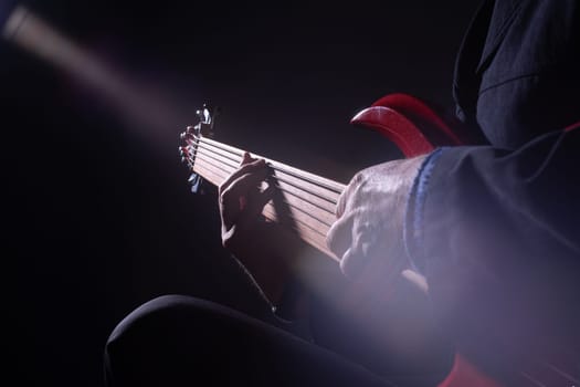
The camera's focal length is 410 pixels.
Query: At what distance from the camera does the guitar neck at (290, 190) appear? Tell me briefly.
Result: That's 691 mm.
